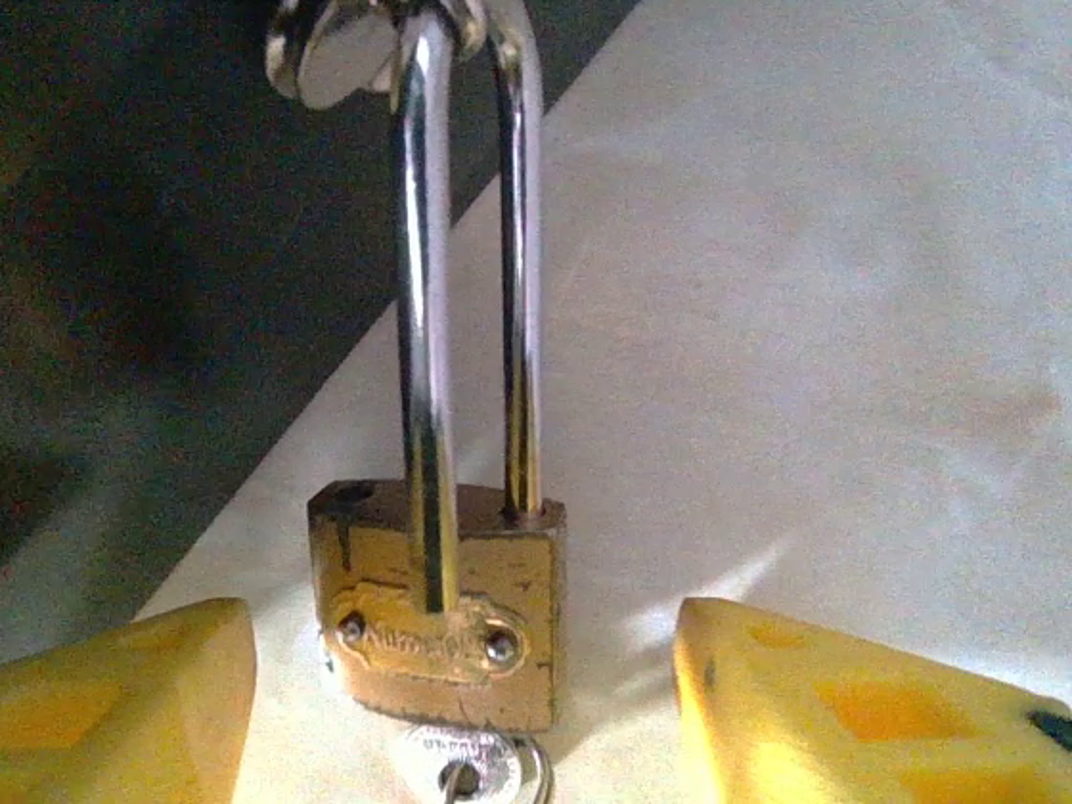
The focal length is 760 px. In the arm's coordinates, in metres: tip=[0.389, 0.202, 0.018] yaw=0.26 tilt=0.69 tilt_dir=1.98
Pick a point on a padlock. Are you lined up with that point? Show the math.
Padlock: pixel (441, 579)
Going straight down, the gripper lands at: (464, 637)
Gap right in the picture ≈ 0.000 m
Gap up in the picture ≈ 0.008 m
Picture right, in the arm's axes = (cos(yaw), sin(yaw)) = (cos(0.26), sin(0.26)) = (0.966, 0.257)
Picture up, in the arm's axes = (-sin(yaw), cos(yaw)) = (-0.257, 0.966)
Move = gap right * picture right + gap up * picture up = 0.000 * (0.966, 0.257) + 0.008 * (-0.257, 0.966) = (-0.002, 0.008) m
Target = tip + move = (0.389, 0.202) + (-0.002, 0.008) = (0.387, 0.210) m
Distance to move = sqrt((-0.002)^2 + 0.008^2) = 0.008 m
Lined up (within 0.02 m)? 0.008 < 0.02, so yes
